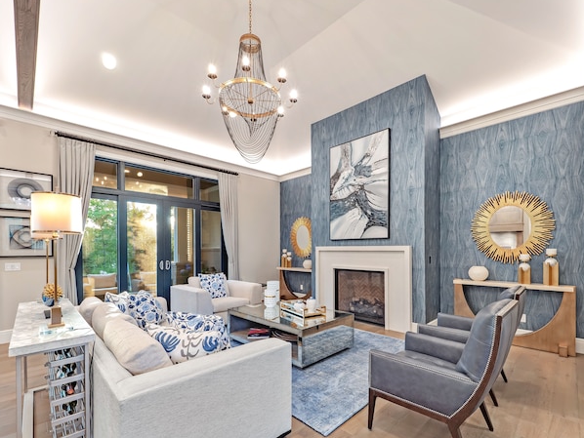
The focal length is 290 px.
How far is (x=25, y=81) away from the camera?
3524mm

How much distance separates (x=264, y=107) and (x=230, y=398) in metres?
3.71

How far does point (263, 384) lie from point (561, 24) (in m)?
4.27

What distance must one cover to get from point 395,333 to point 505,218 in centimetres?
217

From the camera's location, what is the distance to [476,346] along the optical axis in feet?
5.23

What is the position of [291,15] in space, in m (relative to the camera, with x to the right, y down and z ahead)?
(0.00, -2.39, 3.45)

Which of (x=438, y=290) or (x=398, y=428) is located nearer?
(x=398, y=428)

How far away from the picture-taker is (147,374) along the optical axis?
4.52 ft

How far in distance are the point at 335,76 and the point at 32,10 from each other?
345 centimetres

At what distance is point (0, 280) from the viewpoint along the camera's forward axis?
3.76m

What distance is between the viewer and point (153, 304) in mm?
2902

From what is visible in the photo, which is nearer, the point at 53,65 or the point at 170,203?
the point at 53,65

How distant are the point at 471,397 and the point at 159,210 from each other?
17.2ft

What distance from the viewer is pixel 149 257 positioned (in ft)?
17.1

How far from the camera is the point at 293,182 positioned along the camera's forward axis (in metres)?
7.12

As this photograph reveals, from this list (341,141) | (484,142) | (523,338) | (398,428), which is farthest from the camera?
(341,141)

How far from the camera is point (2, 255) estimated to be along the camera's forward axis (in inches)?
148

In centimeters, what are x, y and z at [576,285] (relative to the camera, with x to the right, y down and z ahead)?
(335, 78, 337)

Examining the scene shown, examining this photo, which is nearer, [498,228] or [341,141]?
[498,228]

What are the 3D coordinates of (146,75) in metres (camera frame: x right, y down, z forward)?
(-2.03, -2.01, 4.15)

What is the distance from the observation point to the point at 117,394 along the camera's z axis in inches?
48.5

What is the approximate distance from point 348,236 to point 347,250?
228mm

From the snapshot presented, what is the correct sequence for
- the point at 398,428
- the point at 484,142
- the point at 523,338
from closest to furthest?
1. the point at 398,428
2. the point at 523,338
3. the point at 484,142
